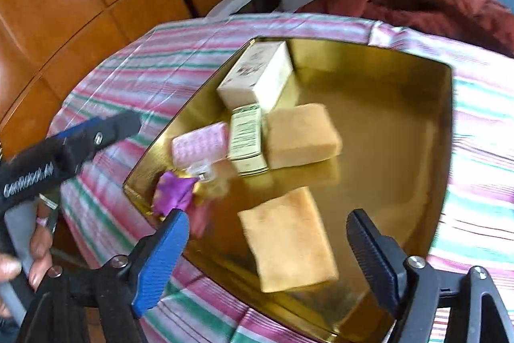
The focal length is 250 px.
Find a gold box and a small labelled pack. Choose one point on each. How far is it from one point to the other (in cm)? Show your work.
Gold box: pixel (389, 101), depth ≈ 26.3 cm
Small labelled pack: pixel (257, 77), depth ≈ 27.5 cm
Gap in the image plane ≈ 15.7 cm
Depth gap = 27.5 - 26.3 = 1.2 cm
Distance = sqrt(gap in the image plane^2 + depth gap^2) = sqrt(15.7^2 + 1.2^2) = 15.7 cm
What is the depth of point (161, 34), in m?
0.669
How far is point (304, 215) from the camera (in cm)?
17.4
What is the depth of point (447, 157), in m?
0.152
